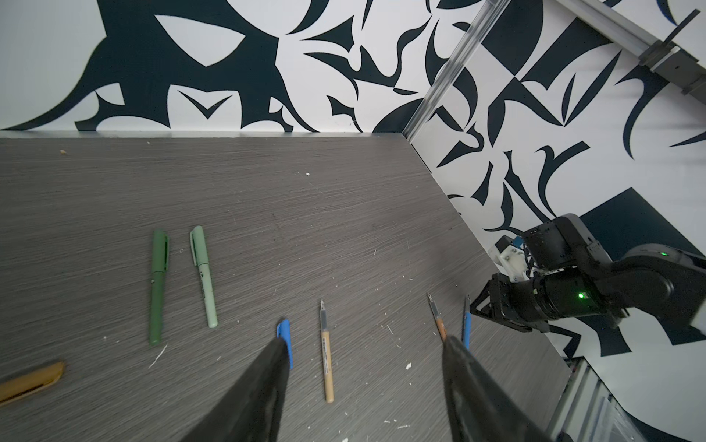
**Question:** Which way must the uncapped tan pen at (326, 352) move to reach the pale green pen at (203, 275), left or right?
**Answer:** Left.

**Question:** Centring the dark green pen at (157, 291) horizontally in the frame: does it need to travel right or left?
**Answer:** Right.

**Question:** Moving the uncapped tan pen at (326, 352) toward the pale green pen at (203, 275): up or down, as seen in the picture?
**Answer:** Up.

